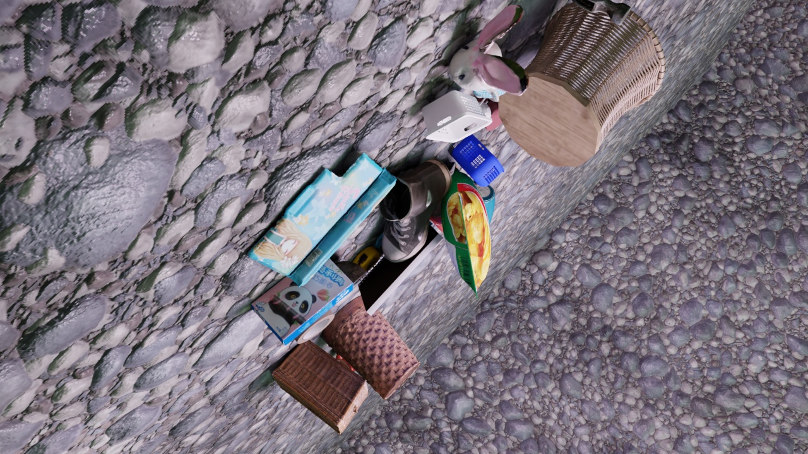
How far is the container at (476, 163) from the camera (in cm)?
115.9
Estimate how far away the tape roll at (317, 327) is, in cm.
119.5
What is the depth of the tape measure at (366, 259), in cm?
119.3
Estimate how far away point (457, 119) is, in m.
0.92
